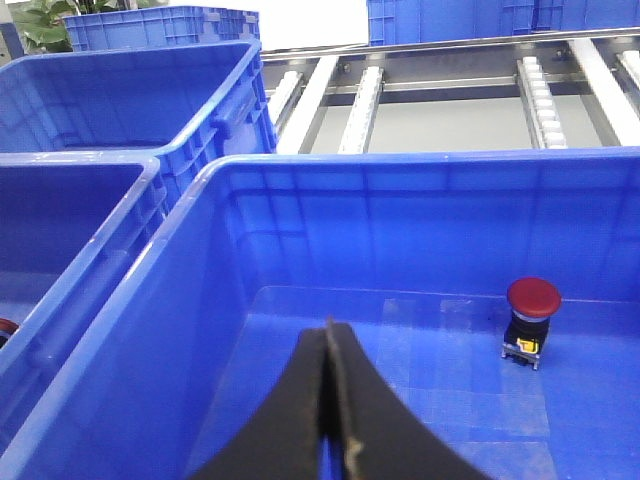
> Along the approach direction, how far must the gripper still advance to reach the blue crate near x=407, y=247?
0.335 m or so.
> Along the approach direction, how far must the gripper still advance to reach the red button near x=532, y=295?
0.250 m or so.
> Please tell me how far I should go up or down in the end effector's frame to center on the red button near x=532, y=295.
Move 0.115 m down.
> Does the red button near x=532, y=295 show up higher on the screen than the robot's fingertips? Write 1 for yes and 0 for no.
1.
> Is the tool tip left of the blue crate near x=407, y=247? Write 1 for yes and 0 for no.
1
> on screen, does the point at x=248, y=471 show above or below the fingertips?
In the picture, the point at x=248, y=471 is below the fingertips.
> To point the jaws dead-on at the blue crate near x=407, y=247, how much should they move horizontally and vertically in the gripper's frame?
Go 0.081 m right and 0.110 m down.
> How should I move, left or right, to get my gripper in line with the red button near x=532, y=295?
That's right.
